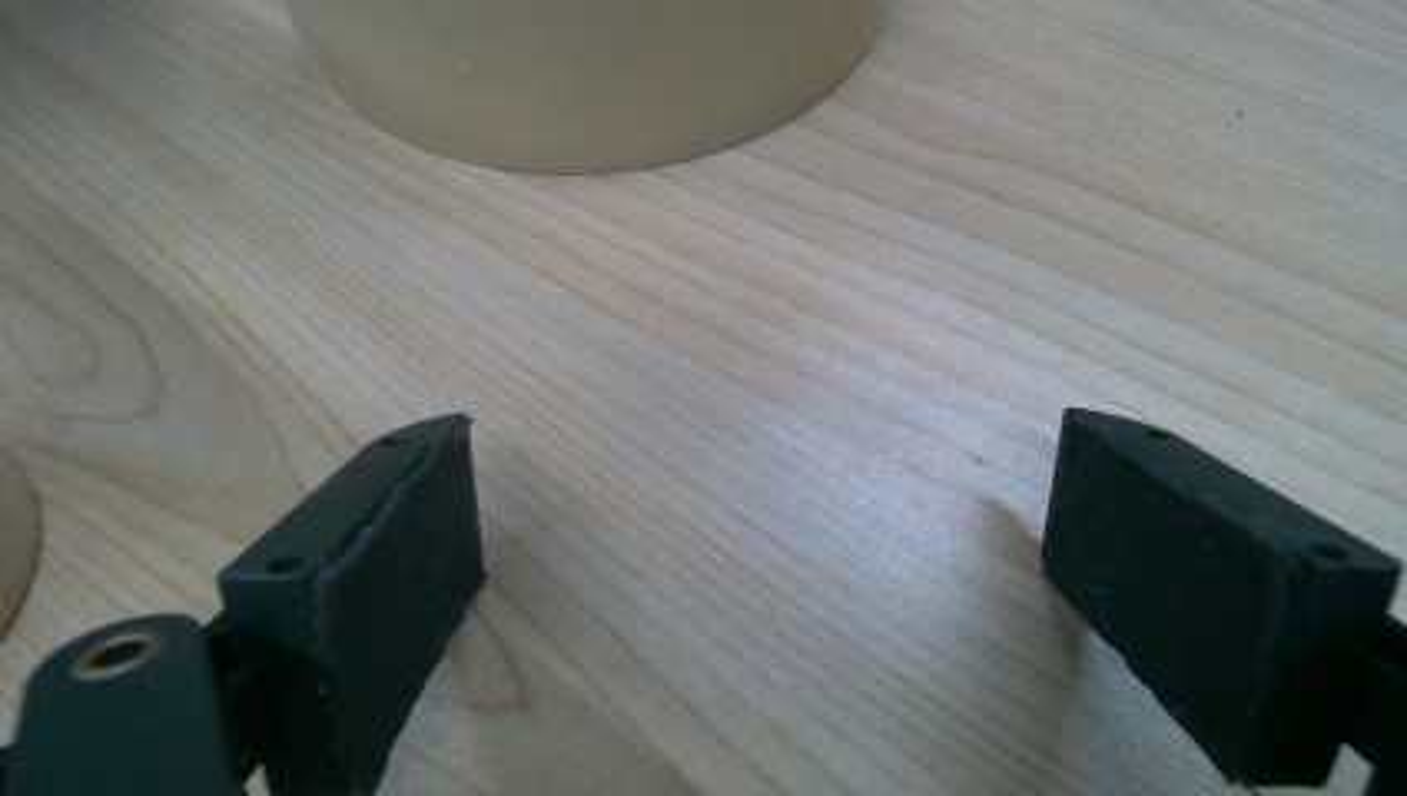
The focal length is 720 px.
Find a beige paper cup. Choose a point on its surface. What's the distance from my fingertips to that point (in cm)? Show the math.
Where the fingertips would meet: at (758, 453), depth ~ 11.2 cm
Beige paper cup: at (559, 87), depth ~ 11.9 cm
Ahead = object depth - fingertip depth = 11.9 - 11.2 = 0.7 cm
Right of the fingertips ~ -3.2 cm
Down from the fingertips ~ -6.0 cm
Distance = sqrt(ahead**2 + right**2 + down**2) = sqrt(0.7**2 + (-3.2)**2 + (-6.0)**2) = 6.8 cm
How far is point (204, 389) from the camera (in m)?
0.113
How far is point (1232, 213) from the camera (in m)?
0.131
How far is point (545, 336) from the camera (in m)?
0.118
